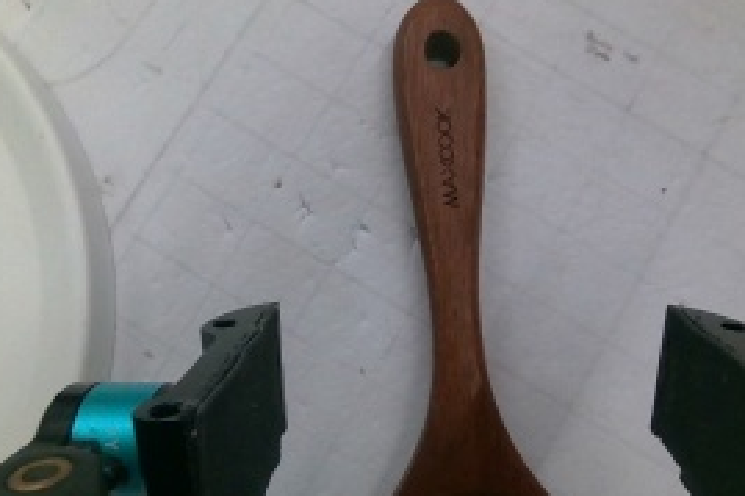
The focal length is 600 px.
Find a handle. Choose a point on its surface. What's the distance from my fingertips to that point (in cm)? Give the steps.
Where the fingertips would meet: at (464, 356), depth ≈ 11.4 cm
Handle: at (438, 59), depth ≈ 15.6 cm
Ahead = object depth - fingertip depth = 15.6 - 11.4 = 4.2 cm
Right of the fingertips ≈ -0.3 cm
Down from the fingertips ≈ -7.4 cm
Distance = √(ahead² + right² + down²) = √(4.2² + (-0.3)² + (-7.4)²) = 8.5 cm
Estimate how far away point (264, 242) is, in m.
0.155
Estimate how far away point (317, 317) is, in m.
0.153
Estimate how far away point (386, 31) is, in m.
0.163
